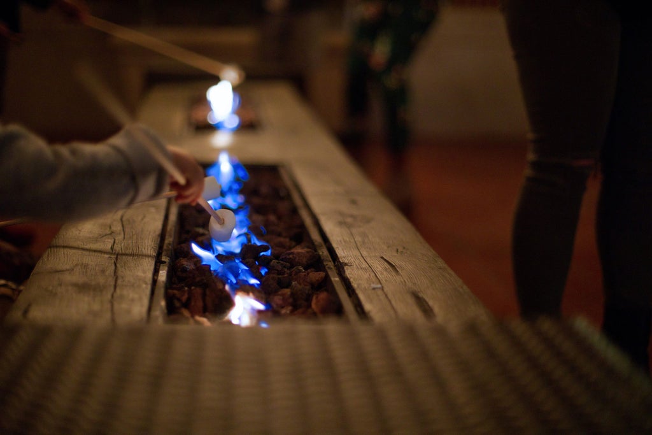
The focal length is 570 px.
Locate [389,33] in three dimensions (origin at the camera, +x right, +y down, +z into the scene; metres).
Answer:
(0.26, -0.75, 2.34)

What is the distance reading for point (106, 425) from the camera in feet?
1.65

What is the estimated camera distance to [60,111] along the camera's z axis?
355 centimetres

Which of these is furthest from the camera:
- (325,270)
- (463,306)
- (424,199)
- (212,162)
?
(424,199)

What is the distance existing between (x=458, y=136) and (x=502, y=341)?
134 inches

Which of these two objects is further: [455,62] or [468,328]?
[455,62]

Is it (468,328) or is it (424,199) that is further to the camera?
(424,199)

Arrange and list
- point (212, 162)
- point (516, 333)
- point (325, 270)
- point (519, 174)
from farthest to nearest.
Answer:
point (519, 174)
point (212, 162)
point (325, 270)
point (516, 333)

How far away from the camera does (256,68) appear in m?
3.01

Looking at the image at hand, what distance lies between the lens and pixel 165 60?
10.6ft

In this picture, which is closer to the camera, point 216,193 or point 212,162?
point 216,193

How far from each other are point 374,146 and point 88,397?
3.04 m

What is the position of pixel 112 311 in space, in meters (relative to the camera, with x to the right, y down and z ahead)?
(-0.27, 0.12, 0.72)

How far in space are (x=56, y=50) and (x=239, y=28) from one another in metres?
1.13

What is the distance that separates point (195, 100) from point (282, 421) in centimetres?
210

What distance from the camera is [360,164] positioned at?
3.07 m

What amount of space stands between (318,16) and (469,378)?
3448 mm

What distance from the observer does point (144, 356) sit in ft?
1.89

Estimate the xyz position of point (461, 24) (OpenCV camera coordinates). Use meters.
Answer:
(0.88, -1.25, 3.71)

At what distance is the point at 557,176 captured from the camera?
97 centimetres

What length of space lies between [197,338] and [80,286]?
27 cm

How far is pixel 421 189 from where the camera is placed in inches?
106

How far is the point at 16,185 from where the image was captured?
0.67 meters
